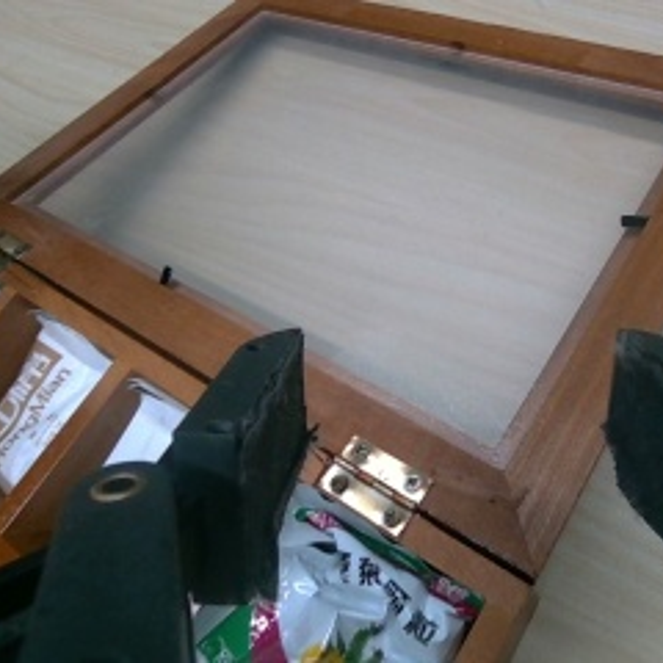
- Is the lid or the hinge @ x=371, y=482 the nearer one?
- the hinge
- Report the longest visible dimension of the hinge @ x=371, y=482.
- 2.4 cm
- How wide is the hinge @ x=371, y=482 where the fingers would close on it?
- 1.6 cm
